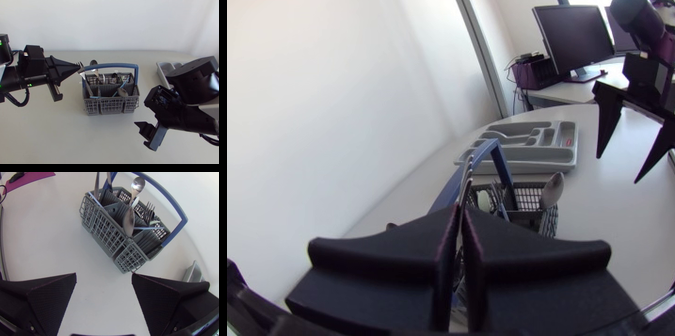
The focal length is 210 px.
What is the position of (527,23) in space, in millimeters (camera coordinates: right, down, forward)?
(778, -1462, 1714)

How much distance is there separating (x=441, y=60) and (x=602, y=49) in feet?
3.912

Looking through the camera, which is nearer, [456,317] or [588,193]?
[456,317]

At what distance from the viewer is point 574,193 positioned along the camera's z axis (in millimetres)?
419

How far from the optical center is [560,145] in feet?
1.967

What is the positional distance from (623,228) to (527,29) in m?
2.173

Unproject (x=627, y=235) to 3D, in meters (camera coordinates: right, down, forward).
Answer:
(0.304, 0.126, 0.264)

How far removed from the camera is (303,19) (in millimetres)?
460

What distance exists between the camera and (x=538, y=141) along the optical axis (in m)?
0.595

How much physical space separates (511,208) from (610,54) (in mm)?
1606

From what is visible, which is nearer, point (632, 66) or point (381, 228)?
point (632, 66)

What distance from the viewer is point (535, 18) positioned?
3.148 feet

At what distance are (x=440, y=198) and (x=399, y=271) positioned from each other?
166 mm

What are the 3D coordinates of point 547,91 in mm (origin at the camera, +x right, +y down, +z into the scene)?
(616, -481, 1201)

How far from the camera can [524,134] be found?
2.347 ft

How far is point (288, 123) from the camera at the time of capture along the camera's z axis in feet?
1.603

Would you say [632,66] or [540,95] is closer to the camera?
[632,66]

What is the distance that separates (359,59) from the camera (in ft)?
2.188

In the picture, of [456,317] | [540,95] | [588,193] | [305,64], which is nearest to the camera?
[456,317]

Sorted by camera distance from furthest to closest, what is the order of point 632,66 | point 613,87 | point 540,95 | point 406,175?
point 540,95
point 406,175
point 613,87
point 632,66

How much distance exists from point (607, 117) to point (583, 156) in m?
0.341

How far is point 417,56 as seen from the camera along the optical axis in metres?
0.899

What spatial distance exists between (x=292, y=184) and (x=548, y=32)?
1.432 metres
